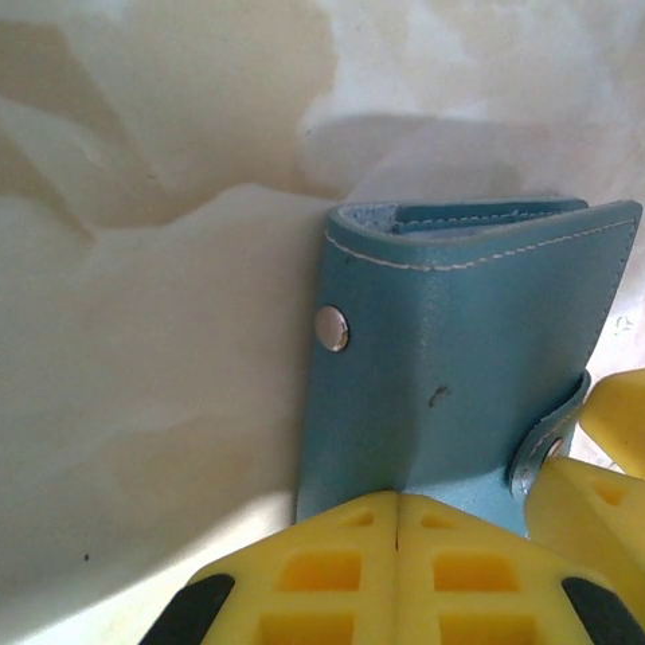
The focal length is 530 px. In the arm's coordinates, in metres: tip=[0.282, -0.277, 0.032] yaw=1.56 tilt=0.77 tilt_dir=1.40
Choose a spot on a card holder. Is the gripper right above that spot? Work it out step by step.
Card holder: at (460, 316)
Where the gripper would land: (335, 465)
Gap right in the image ~ 0.010 m
Gap up in the image ~ 0.040 m
Image right, in the arm's axes = (cos(yaw), sin(yaw)) = (cos(1.56), sin(1.56)) = (0.011, 1.000)
Image up, in the arm's axes = (-sin(yaw), cos(yaw)) = (-1.000, 0.011)
Move = gap right * image right + gap up * image up = 0.010 * (0.011, 1.000) + 0.040 * (-1.000, 0.011) = (-0.040, 0.010) m
New position = tip + move = (0.282, -0.277) + (-0.040, 0.010) = (0.242, -0.267) m
Length of the move = sqrt((-0.040)**2 + 0.010**2) = 0.041 m
Lined up (within 0.02 m)? 0.041 >= 0.02, so no
